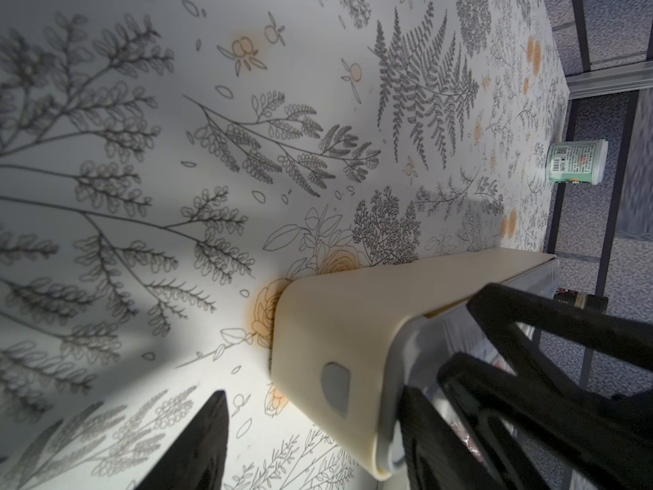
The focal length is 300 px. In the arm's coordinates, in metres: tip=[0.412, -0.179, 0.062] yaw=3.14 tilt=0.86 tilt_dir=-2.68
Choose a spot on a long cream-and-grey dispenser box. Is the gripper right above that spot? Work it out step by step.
Long cream-and-grey dispenser box: at (341, 337)
Spot straight below the gripper: (243, 356)
Gap right in the image ≈ 0.013 m
Gap up in the image ≈ 0.016 m
Image right, in the arm's axes = (cos(yaw), sin(yaw)) = (cos(3.14), sin(3.14)) = (-1.000, 0.002)
Image up, in the arm's axes = (-sin(yaw), cos(yaw)) = (-0.002, -1.000)
Move = gap right × image right + gap up × image up = 0.013 × (-1.000, 0.002) + 0.016 × (-0.002, -1.000) = (-0.013, -0.016) m
Target = tip + move = (0.412, -0.179) + (-0.013, -0.016) = (0.399, -0.195) m
Length of the move = √((-0.013)² + (-0.016)²) = 0.021 m
Lined up (within 0.02 m)? 0.021 ≥ 0.02, so no
